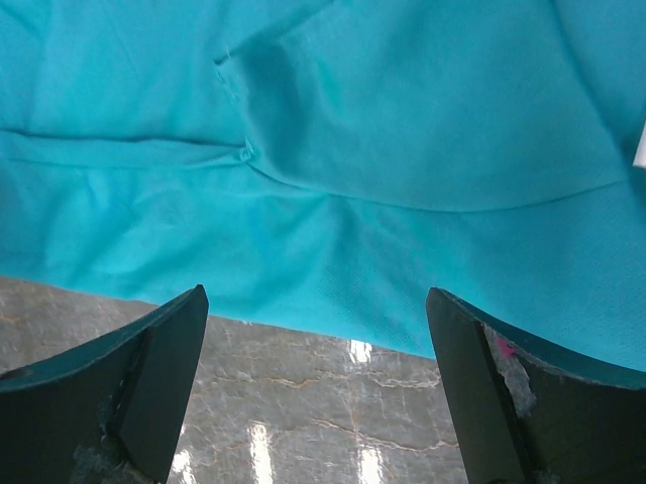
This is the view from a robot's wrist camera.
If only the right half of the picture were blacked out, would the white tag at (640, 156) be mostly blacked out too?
yes
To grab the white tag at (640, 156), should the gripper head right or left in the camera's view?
right
